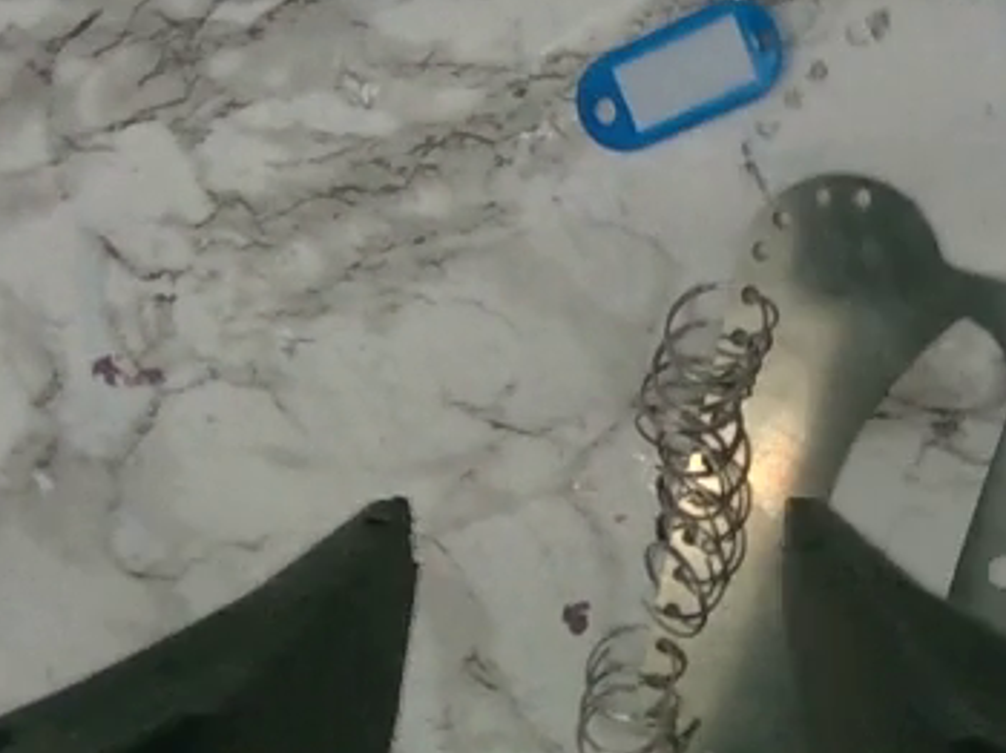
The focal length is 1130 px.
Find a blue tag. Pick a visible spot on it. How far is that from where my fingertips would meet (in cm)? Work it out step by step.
Where the fingertips would meet: at (596, 529), depth ≈ 14.9 cm
Blue tag: at (711, 58), depth ≈ 24.2 cm
Ahead = object depth − fingertip depth = 24.2 − 14.9 = 9.3 cm
Right of the fingertips ≈ 2.1 cm
Down from the fingertips ≈ -8.9 cm
Total distance = √(ahead² + right² + down²) = √(9.3² + 2.1² + (-8.9)²) = 13.0 cm
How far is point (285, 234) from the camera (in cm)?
28.9
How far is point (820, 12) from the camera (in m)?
0.236
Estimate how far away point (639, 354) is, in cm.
26.6
